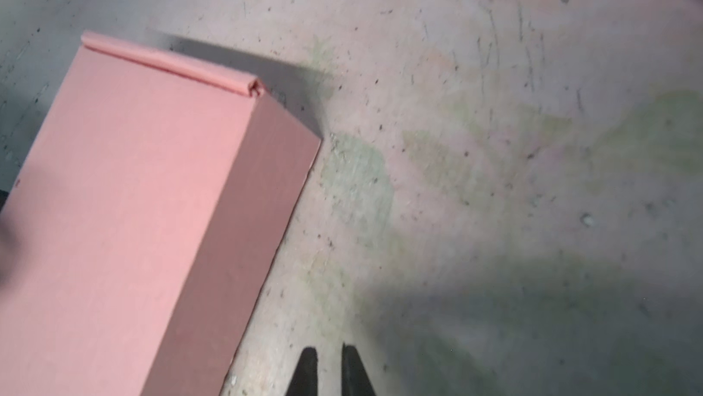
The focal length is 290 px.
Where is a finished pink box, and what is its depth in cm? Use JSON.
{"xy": [100, 320], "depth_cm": 10.6}
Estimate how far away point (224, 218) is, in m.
0.107
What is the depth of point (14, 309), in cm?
11.7
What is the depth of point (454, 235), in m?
0.119
